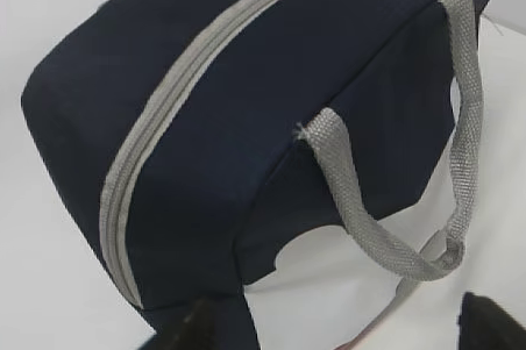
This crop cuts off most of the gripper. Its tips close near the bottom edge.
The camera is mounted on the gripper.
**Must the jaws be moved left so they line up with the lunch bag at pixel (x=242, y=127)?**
Yes

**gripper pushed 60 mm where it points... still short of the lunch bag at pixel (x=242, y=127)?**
Yes

